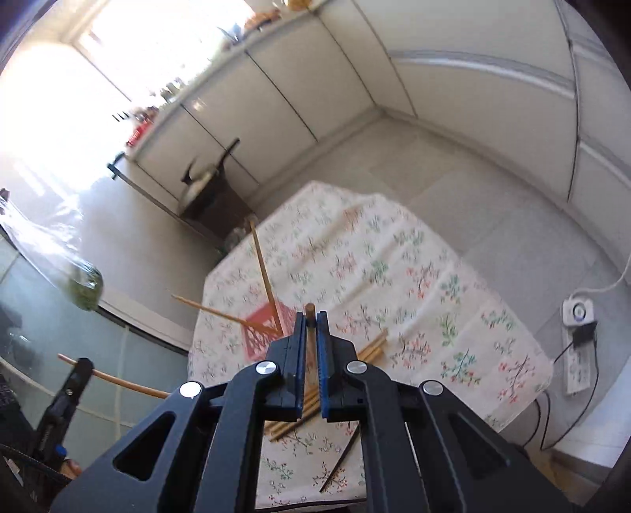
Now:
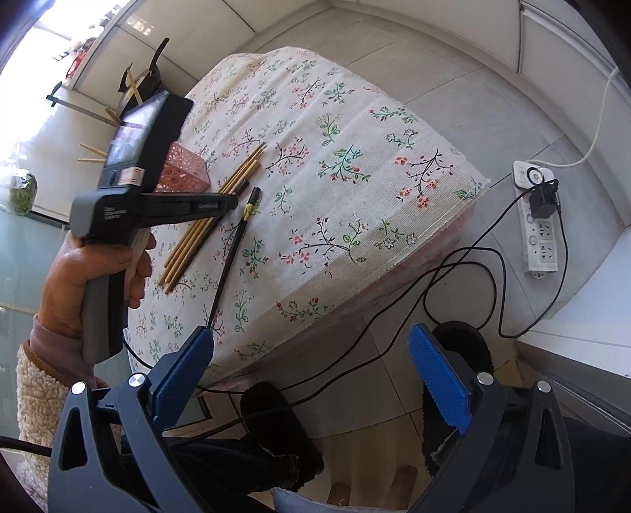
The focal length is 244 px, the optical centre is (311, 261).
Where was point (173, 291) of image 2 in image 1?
[280, 441]
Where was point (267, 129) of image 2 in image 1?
[385, 313]
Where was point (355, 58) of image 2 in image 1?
[421, 186]
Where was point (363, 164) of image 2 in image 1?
[477, 369]
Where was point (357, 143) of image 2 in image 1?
[472, 348]
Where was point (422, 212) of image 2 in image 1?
[511, 406]
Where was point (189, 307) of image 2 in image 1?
[304, 460]
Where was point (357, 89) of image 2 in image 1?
[469, 287]
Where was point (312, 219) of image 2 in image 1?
hidden
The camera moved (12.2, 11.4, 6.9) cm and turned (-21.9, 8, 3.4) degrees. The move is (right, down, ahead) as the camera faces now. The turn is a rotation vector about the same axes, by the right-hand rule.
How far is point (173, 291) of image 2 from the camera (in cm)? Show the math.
Same point in image 1: (280, 441)
Lens distortion: too large to triangulate
Depth ≈ 32.2 cm
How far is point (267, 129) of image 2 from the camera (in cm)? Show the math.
Same point in image 1: (385, 313)
Lens distortion: too large to triangulate
Depth ≈ 29.1 cm
